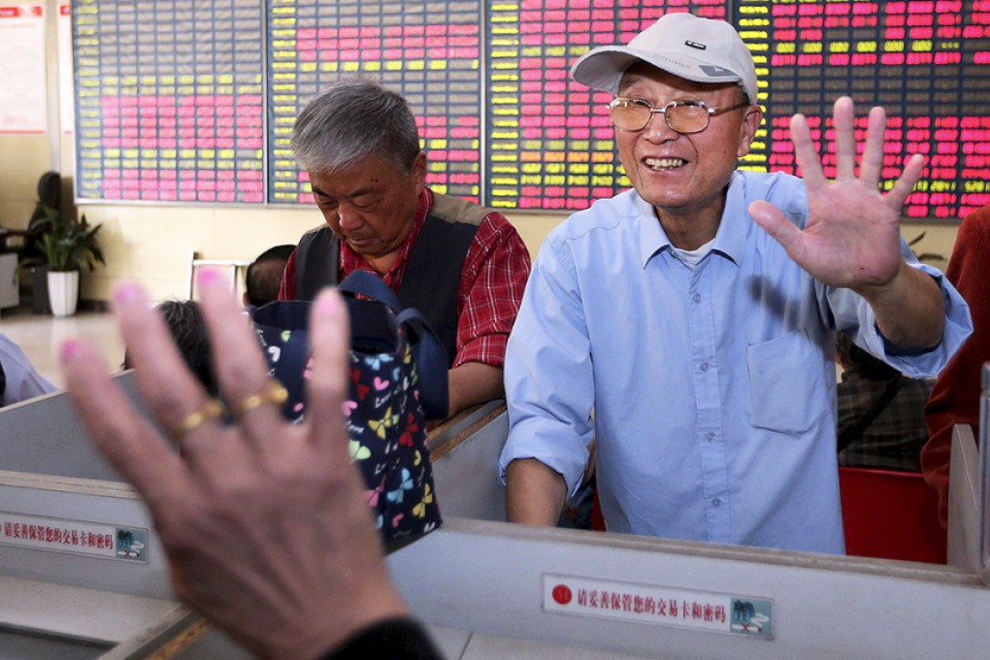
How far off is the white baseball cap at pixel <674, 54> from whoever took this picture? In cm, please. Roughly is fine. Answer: It's 187 centimeters away.
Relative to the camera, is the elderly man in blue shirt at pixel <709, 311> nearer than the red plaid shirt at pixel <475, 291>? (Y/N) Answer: Y
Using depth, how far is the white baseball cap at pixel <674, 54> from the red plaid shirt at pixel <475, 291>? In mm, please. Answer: I'd say 626 millimeters.
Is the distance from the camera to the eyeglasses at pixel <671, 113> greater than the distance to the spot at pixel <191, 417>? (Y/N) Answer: Y
